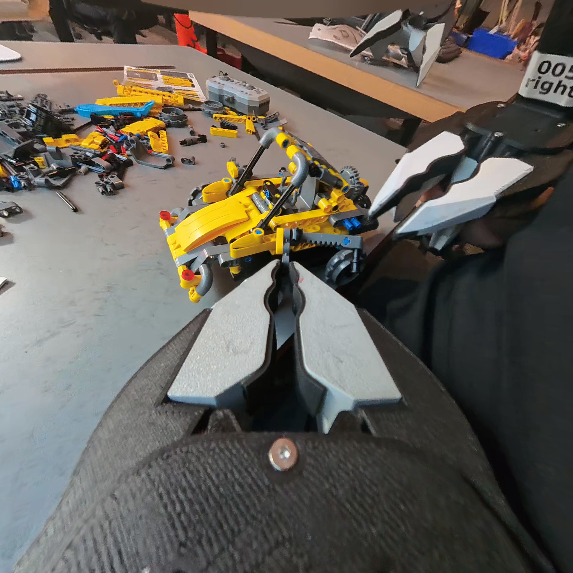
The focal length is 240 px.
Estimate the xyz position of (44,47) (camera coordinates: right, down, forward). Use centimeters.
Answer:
(-45.9, -45.4, 45.6)

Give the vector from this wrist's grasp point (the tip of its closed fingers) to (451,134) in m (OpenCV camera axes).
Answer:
(0.129, -0.103, 0.035)

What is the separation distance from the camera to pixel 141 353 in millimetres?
153

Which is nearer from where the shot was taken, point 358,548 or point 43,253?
point 358,548

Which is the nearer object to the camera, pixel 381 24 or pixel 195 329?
pixel 195 329

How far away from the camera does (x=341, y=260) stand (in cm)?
18.9

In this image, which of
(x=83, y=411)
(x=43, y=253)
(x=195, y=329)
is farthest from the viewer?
(x=43, y=253)

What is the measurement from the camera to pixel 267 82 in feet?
2.028

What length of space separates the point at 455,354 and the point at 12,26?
6.881 feet

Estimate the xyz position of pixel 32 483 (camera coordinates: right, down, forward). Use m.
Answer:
(-0.117, 0.090, 0.110)

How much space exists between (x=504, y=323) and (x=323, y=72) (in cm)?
57.3

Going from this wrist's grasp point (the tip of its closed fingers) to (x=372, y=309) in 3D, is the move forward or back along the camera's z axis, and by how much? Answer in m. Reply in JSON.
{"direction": "forward", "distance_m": 0.060}

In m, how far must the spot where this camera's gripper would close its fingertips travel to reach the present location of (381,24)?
0.596

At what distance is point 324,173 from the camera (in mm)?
155

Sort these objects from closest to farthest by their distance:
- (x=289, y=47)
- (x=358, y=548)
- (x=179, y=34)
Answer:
(x=358, y=548)
(x=289, y=47)
(x=179, y=34)

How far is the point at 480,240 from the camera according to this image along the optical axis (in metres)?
0.215

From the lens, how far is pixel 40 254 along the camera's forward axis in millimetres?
184

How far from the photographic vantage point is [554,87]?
6.63 inches

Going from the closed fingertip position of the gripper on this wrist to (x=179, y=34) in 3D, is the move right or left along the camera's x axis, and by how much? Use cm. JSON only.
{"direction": "left", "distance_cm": 112.7}

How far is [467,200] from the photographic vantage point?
150 mm

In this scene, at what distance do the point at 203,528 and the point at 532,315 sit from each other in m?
0.172

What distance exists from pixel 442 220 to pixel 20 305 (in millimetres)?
279

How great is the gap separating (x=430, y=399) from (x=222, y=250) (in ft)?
0.465

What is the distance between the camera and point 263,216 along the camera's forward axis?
17.5 centimetres

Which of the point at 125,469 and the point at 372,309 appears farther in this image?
the point at 372,309

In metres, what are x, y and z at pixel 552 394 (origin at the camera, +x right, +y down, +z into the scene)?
(0.117, 0.048, 0.106)

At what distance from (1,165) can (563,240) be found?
0.455 meters
